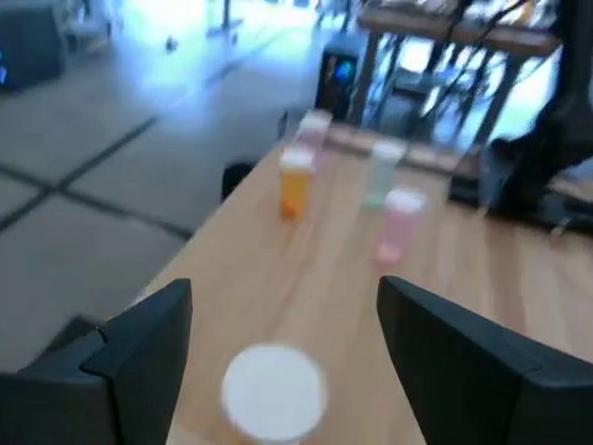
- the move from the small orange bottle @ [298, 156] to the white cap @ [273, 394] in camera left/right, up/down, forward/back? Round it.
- left 3 cm; down 16 cm; back 11 cm
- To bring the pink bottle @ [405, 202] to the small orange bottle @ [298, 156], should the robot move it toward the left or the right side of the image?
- left
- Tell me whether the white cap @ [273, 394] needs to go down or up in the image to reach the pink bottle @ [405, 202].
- up
